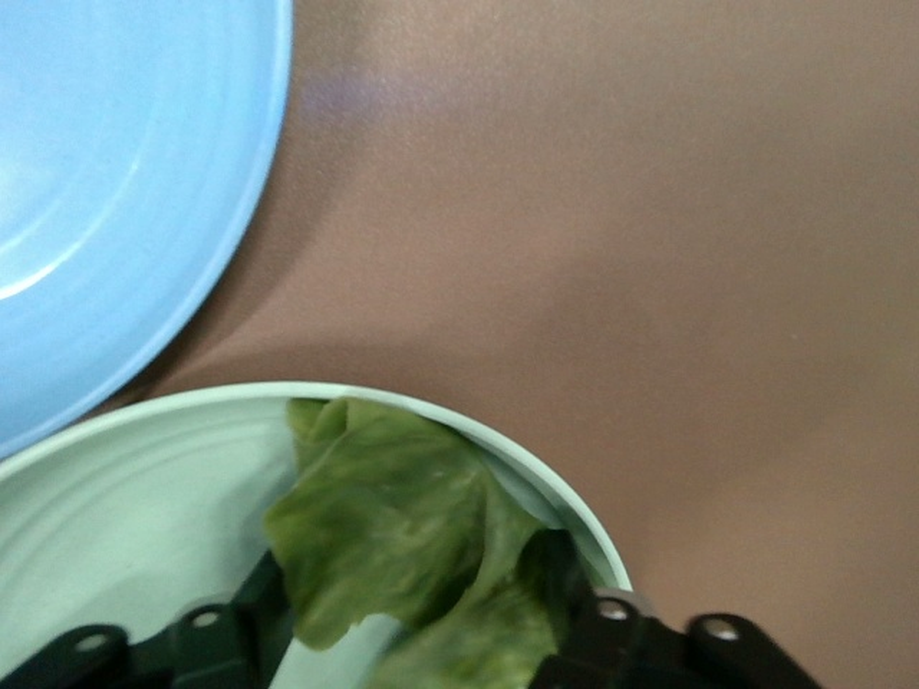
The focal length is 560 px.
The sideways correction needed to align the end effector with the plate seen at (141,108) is 6 cm left.
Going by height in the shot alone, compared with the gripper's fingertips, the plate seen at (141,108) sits higher.
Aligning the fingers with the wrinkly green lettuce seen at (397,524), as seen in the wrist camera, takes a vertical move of 2 cm up.
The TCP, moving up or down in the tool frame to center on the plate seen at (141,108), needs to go 12 cm up.
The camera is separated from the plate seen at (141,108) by 12 cm.
